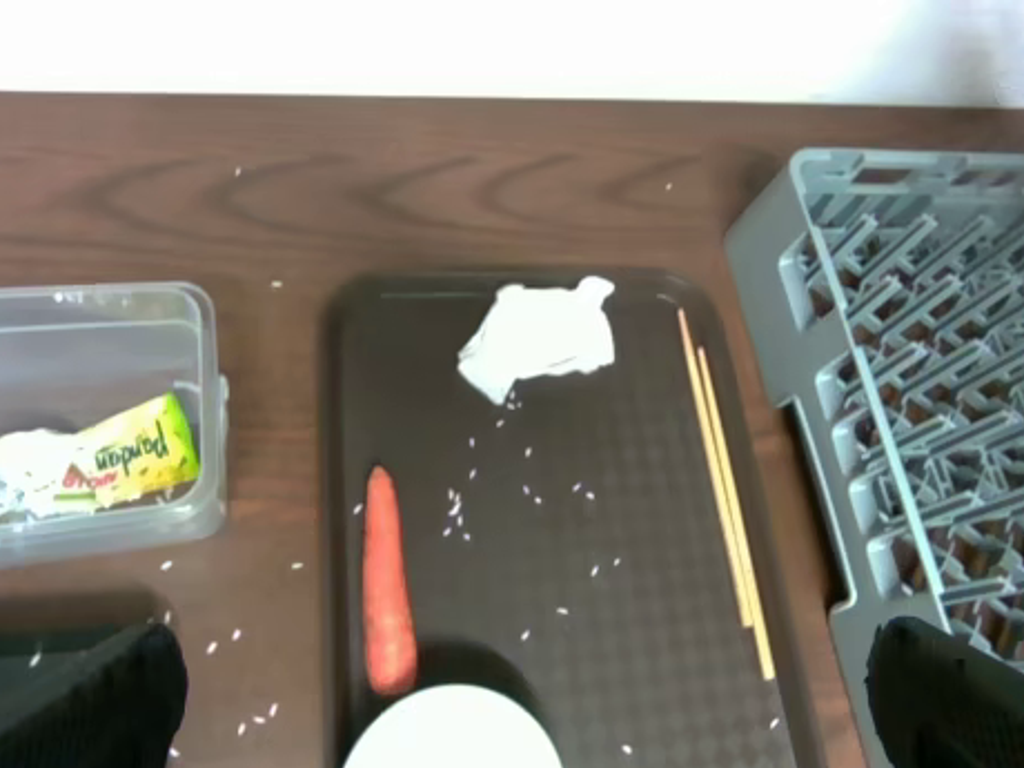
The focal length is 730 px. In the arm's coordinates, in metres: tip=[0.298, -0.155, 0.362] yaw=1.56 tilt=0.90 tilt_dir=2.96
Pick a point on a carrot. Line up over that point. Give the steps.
Carrot: pixel (392, 655)
Spot straight below the gripper: (390, 709)
Offset right in the image: about 0.000 m
Offset up in the image: about 0.029 m
Image right, in the arm's axes = (cos(yaw), sin(yaw)) = (cos(1.56), sin(1.56)) = (0.011, 1.000)
Image up, in the arm's axes = (-sin(yaw), cos(yaw)) = (-1.000, 0.011)
Move = offset right * image right + offset up * image up = 0.000 * (0.011, 1.000) + 0.029 * (-1.000, 0.011) = (-0.029, 0.000) m
Goal = tip + move = (0.298, -0.155) + (-0.029, 0.000) = (0.269, -0.155) m
Distance to move = sqrt((-0.029)^2 + 0.000^2) = 0.029 m
Lined up before the move (within 0.02 m)? 0.029 >= 0.02, so no
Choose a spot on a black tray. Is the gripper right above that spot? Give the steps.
Black tray: pixel (635, 671)
Spot straight below the gripper: (390, 709)
Offset right in the image: about 0.153 m
Offset up in the image: about 0.026 m
Image right, in the arm's axes = (cos(yaw), sin(yaw)) = (cos(1.56), sin(1.56)) = (0.011, 1.000)
Image up, in the arm's axes = (-sin(yaw), cos(yaw)) = (-1.000, 0.011)
Move = offset right * image right + offset up * image up = 0.153 * (0.011, 1.000) + 0.026 * (-1.000, 0.011) = (-0.024, 0.153) m
Goal = tip + move = (0.298, -0.155) + (-0.024, 0.153) = (0.274, -0.002) m
Distance to move = sqrt((-0.024)^2 + 0.153^2) = 0.155 m
Lined up (within 0.02 m)? 0.155 >= 0.02, so no
